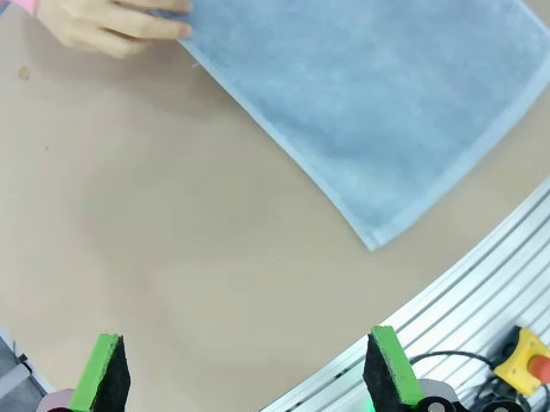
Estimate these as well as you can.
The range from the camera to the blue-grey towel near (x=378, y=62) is 42.7 cm.
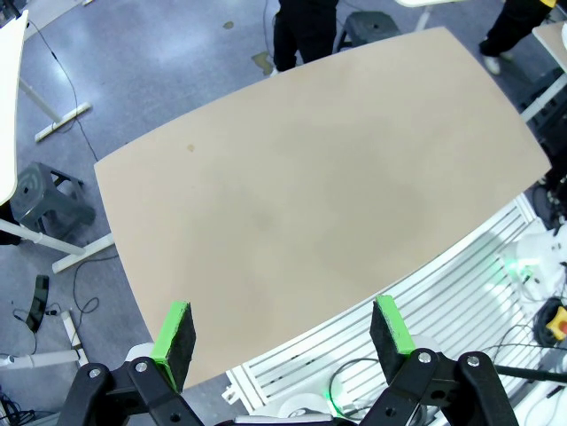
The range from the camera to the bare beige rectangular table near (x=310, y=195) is 71.4 cm.
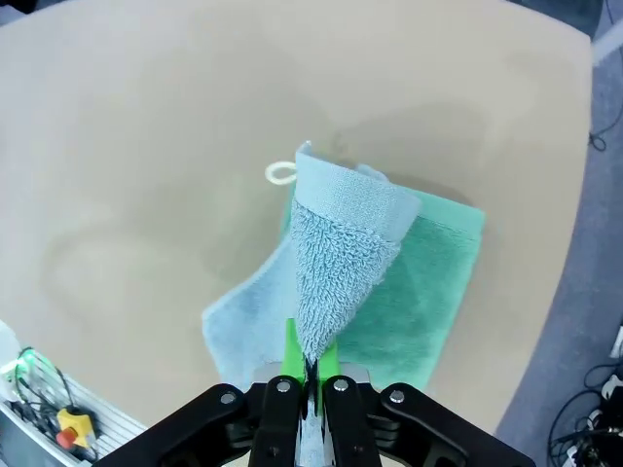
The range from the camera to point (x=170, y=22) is 34.5 cm.
